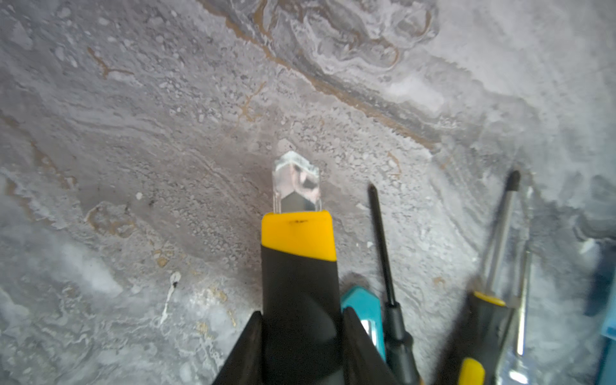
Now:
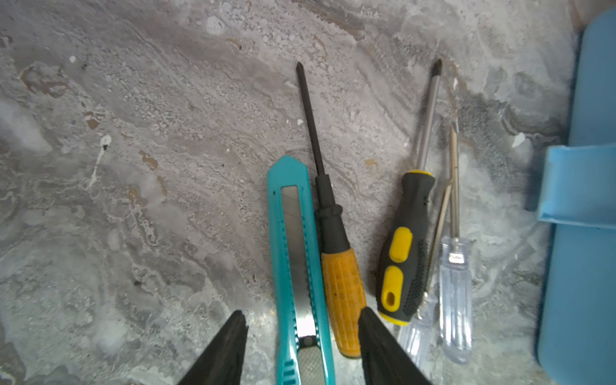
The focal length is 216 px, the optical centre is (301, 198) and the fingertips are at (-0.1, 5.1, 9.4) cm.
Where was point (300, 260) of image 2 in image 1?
out of view
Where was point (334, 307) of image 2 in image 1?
out of view
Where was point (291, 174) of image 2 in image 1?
[364, 309]
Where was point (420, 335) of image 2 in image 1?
out of view
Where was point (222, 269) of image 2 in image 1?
out of view
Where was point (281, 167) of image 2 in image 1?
[354, 302]
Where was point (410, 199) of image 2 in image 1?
[482, 331]
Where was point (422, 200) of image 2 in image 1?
[494, 331]
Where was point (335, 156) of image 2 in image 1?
[403, 276]
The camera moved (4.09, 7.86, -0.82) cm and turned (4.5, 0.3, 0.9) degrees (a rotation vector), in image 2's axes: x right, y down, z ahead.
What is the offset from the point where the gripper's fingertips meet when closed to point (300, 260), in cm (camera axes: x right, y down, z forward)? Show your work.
Match in image 1: out of view, so can't triangulate
Depth by eye ≈ 12.5 cm
Right of the camera ≈ 0.0 cm
Down from the camera ≈ 3.3 cm
From the fingertips = (right, down, depth) - fingertips = (0.0, 3.3, 12.5) - (-0.1, 5.1, 9.4) = (0.1, -1.8, 3.1) cm
If I closed now, would that point be between the fingertips? no
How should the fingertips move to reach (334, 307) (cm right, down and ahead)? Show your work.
Match in image 1: out of view, so can't triangulate
Depth by eye ≈ 11.9 cm
Right of the camera ≈ 1.8 cm
Down from the camera ≈ 5.6 cm
From the fingertips = (right, down, depth) - fingertips = (1.8, 5.6, 11.9) - (-0.1, 5.1, 9.4) = (1.9, 0.5, 2.5) cm
If I closed now, would that point be between the fingertips? no
